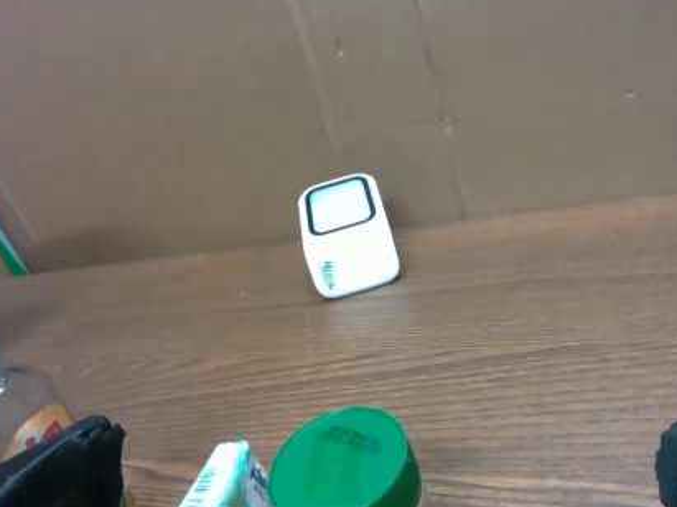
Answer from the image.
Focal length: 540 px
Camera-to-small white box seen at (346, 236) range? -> 537 mm.
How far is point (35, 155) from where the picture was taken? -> 880 mm.
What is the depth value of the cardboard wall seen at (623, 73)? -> 500 mm.
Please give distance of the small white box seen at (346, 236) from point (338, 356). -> 129 mm.
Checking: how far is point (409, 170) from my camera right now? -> 642 mm.
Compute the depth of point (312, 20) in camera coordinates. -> 598 mm.
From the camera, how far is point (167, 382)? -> 513 mm.
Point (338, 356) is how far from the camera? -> 464 mm.
